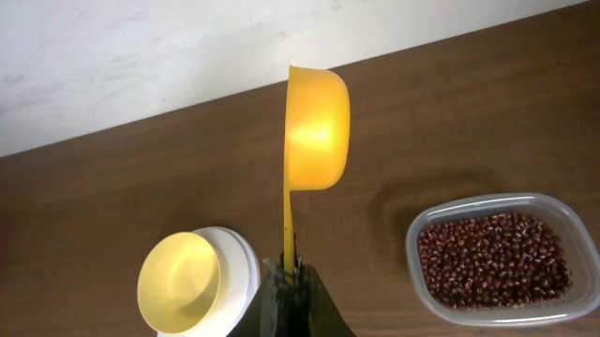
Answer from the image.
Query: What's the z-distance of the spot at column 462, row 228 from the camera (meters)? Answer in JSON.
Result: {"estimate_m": 0.341}
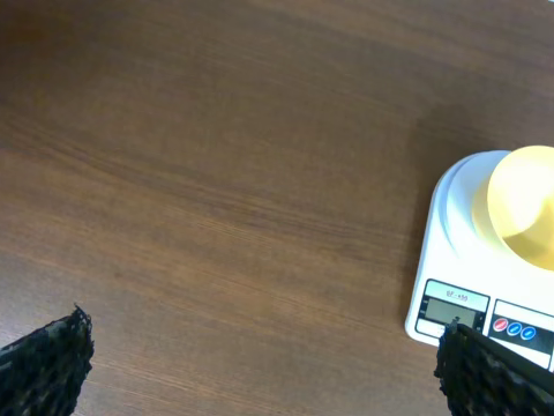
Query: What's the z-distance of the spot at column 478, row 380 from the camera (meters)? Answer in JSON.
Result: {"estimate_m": 0.084}
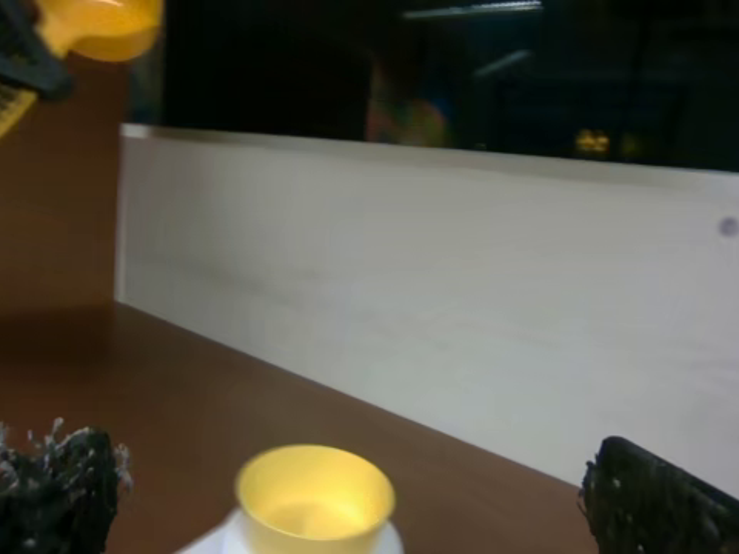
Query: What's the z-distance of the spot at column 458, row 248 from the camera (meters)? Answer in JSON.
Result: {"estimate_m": 0.676}
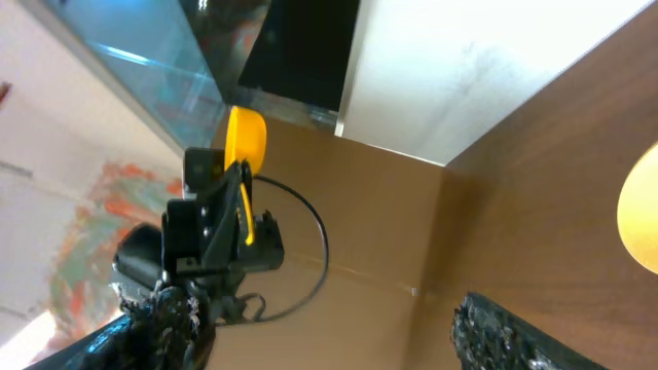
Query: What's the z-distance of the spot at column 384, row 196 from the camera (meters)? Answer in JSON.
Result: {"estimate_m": 1.077}
